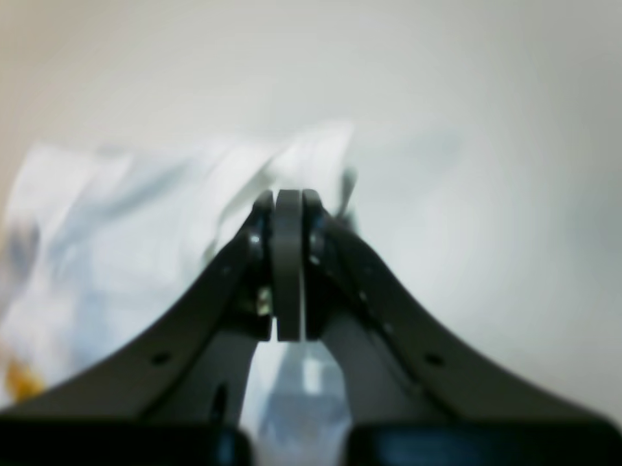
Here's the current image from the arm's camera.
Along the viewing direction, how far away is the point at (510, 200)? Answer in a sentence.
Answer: The camera is 200mm from the point at (510, 200).
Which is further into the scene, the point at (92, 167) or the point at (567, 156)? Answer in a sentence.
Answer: The point at (92, 167), it's more distant.
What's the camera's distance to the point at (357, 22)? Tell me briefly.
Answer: 249mm, roughly.
